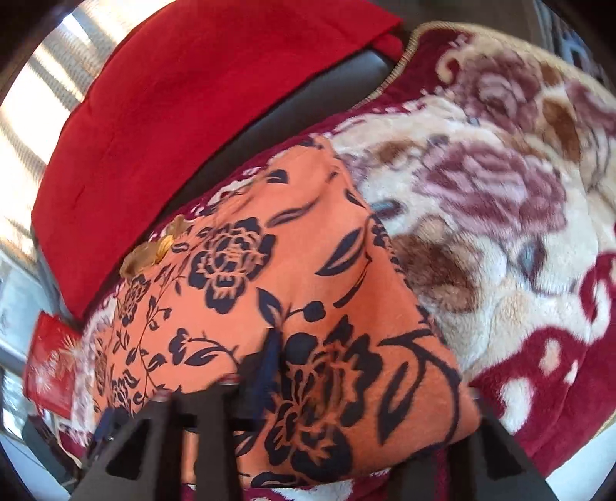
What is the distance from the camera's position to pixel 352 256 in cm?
11.9

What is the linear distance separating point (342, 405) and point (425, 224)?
11.8cm

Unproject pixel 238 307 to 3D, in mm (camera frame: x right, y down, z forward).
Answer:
(-43, 22, 136)

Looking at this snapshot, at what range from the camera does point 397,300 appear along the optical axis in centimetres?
8.8

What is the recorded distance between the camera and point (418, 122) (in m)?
0.218

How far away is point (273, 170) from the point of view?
0.666ft

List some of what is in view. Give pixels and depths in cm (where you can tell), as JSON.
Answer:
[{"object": "orange cloth", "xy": [270, 278], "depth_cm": 13.6}, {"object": "blanket", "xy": [520, 231]}]

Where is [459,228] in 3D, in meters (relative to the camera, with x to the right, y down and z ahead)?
(0.092, -0.026, 0.125)

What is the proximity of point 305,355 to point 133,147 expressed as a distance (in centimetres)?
54.9

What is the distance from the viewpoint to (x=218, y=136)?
0.345 m

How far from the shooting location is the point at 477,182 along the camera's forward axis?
13.8cm

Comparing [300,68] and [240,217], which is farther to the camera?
[300,68]

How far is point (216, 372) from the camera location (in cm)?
11.8

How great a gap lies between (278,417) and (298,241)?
0.326 ft

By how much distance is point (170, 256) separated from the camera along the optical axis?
0.226 meters

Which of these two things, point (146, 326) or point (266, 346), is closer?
point (266, 346)

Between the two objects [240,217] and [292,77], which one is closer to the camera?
[240,217]

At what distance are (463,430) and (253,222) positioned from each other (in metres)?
0.174
